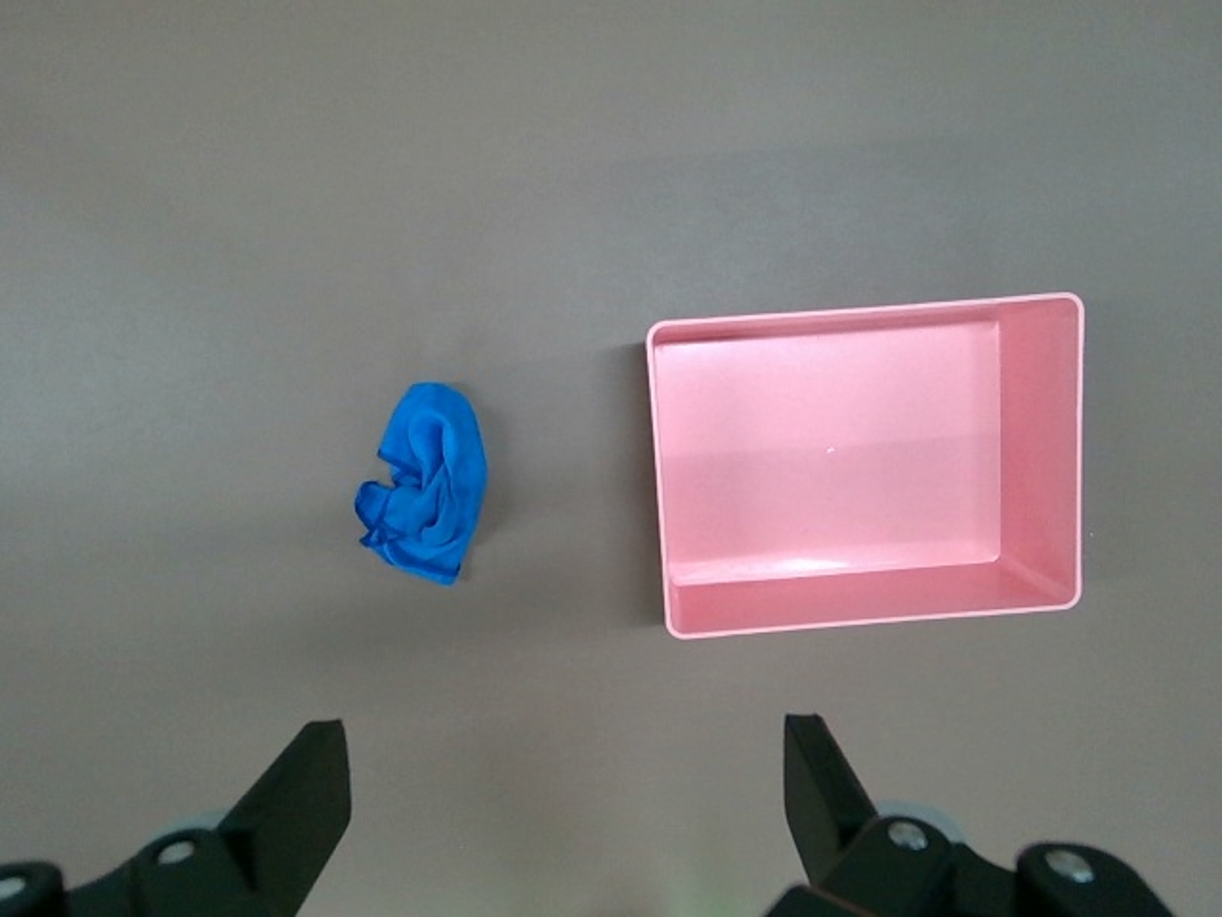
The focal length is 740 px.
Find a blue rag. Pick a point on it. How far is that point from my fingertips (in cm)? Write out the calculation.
Where the fingertips would meet: at (567, 730), depth ≈ 16.4 cm
Blue rag: at (422, 516), depth ≈ 60.2 cm
Ahead = object depth - fingertip depth = 60.2 - 16.4 = 43.8 cm
Right of the fingertips ≈ -14.6 cm
Down from the fingertips ≈ -1.5 cm
Straight-line distance = sqrt(ahead^2 + right^2 + down^2) = sqrt(43.8^2 + (-14.6)^2 + (-1.5)^2) = 46.2 cm
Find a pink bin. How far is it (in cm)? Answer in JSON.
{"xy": [867, 467], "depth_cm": 64.3}
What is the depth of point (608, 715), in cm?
67.4
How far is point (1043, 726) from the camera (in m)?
0.676
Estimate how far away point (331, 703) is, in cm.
67.2
